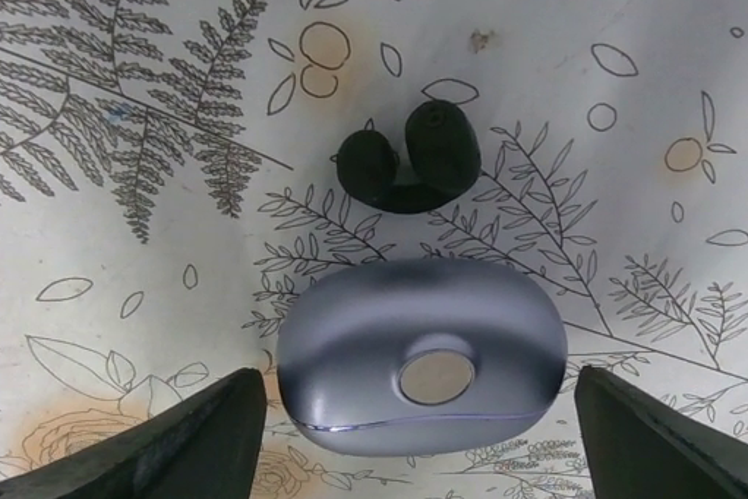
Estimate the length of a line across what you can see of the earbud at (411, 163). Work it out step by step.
Physical size ~ 2.6 cm
Edges: (346, 191), (474, 137)
Size in the image = sqrt((474 - 346)**2 + (191 - 137)**2) = 139 px
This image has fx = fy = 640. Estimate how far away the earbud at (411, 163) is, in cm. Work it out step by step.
Depth = focal length * physical size / size in the image = 640 * 2.6 / 139 = 12.0 cm
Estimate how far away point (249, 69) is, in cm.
11.1
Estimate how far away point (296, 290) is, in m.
0.14
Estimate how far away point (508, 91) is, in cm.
12.1
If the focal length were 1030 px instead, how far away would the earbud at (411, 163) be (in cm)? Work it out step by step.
Depth = focal length * physical size / size in the image = 1030 * 2.6 / 139 = 19.3 cm
